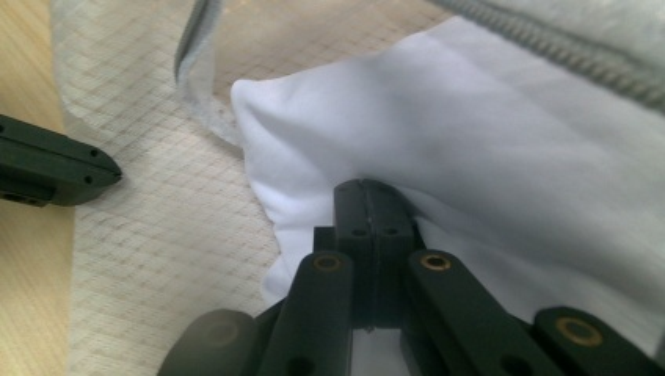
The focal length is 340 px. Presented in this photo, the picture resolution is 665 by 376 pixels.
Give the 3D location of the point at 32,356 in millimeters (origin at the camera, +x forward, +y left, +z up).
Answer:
(125, 111, -62)

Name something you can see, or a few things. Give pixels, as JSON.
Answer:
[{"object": "white cloth", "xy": [485, 157]}]

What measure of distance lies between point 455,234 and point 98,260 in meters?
0.129

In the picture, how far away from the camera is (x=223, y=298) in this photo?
4.93 inches

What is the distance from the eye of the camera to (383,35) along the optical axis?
0.154 metres

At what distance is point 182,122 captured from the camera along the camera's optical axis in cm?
14.3

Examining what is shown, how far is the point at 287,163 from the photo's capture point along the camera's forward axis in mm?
113

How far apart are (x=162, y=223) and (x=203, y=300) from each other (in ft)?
0.114

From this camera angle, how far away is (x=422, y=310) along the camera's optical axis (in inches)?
2.50

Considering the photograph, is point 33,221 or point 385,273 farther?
point 33,221

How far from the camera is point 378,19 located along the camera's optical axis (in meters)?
0.156

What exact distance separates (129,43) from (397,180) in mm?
129

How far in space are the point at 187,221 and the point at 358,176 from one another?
2.83 inches

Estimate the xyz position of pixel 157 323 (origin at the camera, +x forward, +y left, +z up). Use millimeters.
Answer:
(124, 64, -50)

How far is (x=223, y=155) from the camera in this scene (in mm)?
140

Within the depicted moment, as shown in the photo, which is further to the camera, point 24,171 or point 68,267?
point 68,267

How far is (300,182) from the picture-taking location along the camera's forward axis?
115 millimetres

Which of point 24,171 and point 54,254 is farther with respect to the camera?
point 54,254
